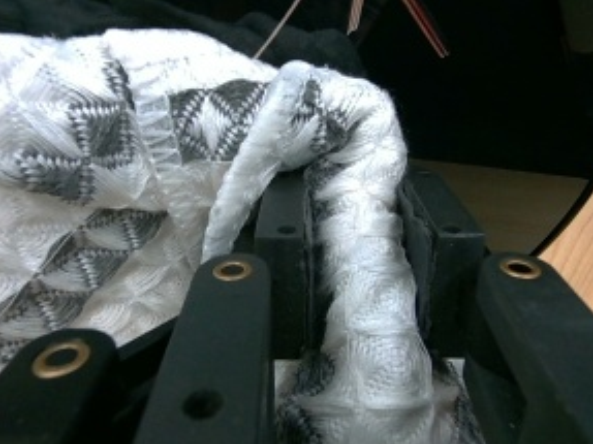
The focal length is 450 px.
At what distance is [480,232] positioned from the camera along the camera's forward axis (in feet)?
0.257

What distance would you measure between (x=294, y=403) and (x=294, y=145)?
0.050 metres

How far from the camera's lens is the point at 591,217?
216mm

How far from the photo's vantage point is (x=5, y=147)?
8.8 centimetres

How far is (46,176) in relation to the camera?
0.090 m

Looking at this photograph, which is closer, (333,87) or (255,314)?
(255,314)

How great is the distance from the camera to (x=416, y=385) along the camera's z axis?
7.6 cm

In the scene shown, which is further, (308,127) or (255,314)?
(308,127)

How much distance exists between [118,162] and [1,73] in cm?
2.7

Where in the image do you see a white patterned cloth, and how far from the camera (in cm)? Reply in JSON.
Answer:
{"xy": [118, 160], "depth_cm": 9.3}

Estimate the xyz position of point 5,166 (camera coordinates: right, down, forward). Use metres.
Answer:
(-0.056, -0.011, 0.089)

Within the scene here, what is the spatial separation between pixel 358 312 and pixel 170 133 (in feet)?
0.172

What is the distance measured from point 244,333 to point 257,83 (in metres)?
0.055

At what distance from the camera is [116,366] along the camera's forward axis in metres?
0.064

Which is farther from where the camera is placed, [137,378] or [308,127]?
[308,127]

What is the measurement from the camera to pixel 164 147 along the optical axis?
0.094m

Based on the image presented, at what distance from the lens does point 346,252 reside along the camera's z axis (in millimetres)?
89

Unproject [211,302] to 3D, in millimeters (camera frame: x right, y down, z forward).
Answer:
(-12, 12, 67)
